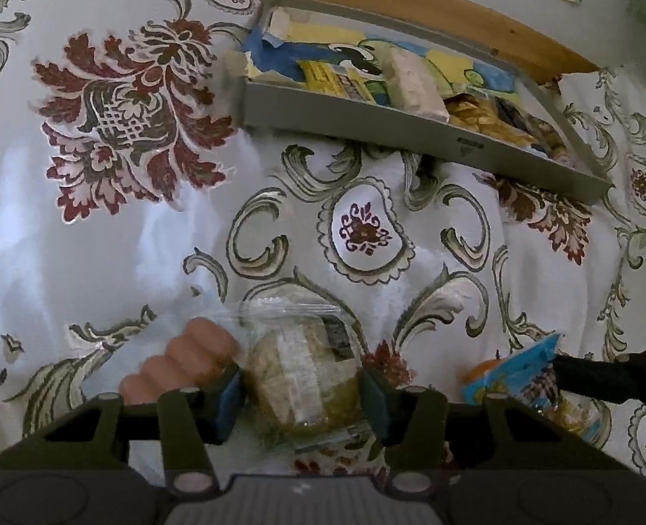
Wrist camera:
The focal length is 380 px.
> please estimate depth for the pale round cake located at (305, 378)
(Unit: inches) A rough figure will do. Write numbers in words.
Six inches
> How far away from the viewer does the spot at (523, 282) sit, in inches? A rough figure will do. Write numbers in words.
Ten inches
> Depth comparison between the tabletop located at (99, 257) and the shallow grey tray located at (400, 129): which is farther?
The shallow grey tray
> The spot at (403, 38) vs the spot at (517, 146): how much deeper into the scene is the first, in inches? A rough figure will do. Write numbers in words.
Five inches
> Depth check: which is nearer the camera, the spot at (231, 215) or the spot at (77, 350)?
The spot at (77, 350)
